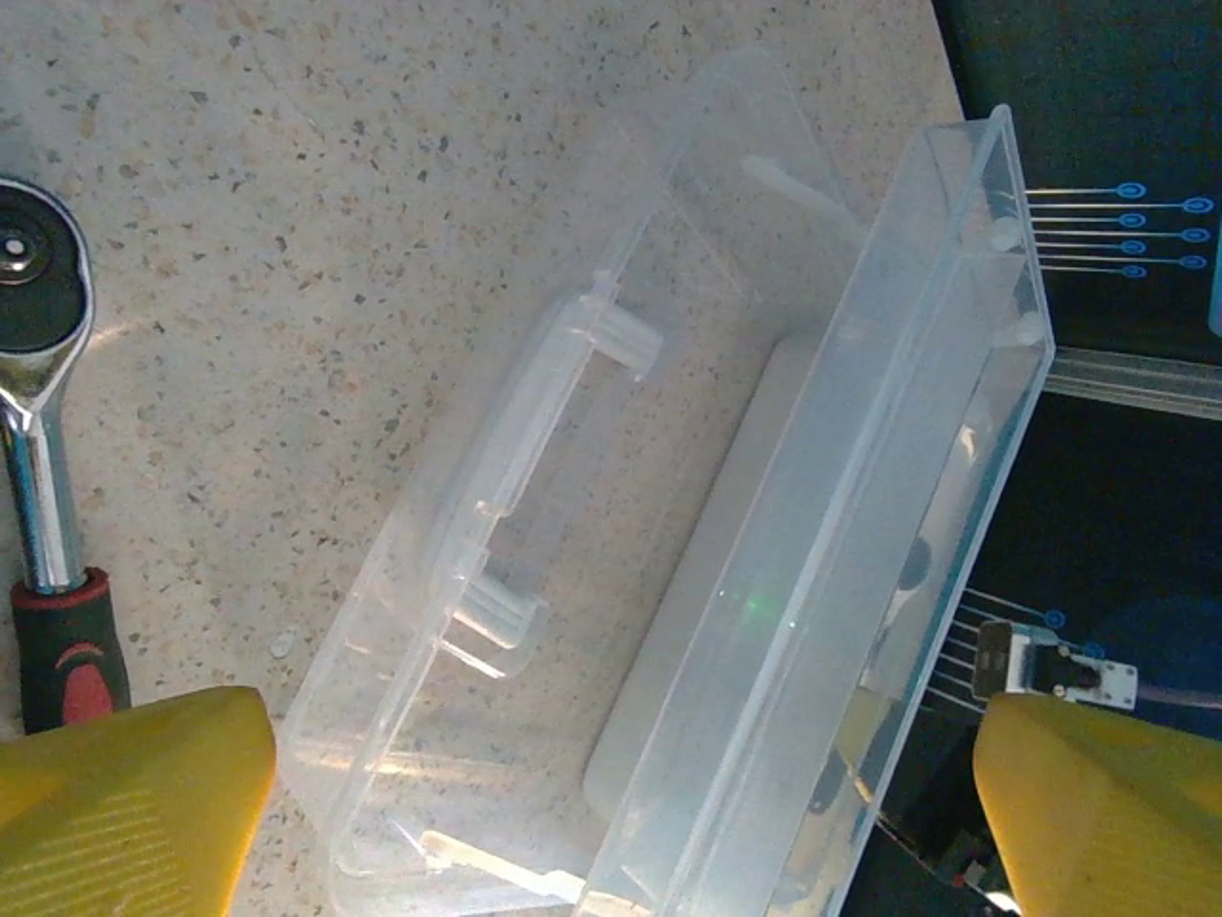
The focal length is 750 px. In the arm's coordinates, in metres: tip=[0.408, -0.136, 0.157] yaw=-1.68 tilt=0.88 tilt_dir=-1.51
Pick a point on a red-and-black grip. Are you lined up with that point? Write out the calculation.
Red-and-black grip: at (73, 673)
Going straight down, the gripper lands at: (178, 469)
Offset right in the image: about -0.034 m
Offset up in the image: about -0.035 m
Image right, in the arm's axes = (cos(yaw), sin(yaw)) = (cos(-1.68), sin(-1.68)) = (-0.109, -0.994)
Image up, in the arm's axes = (-sin(yaw), cos(yaw)) = (0.994, -0.109)
Move = offset right * image right + offset up * image up = -0.034 * (-0.109, -0.994) + (-0.035) * (0.994, -0.109) = (-0.031, 0.038) m
Goal = tip + move = (0.408, -0.136) + (-0.031, 0.038) = (0.377, -0.098) m
Distance to move = sqrt((-0.031)^2 + 0.038^2) = 0.049 m
Lined up (within 0.02 m)? 0.049 >= 0.02, so no
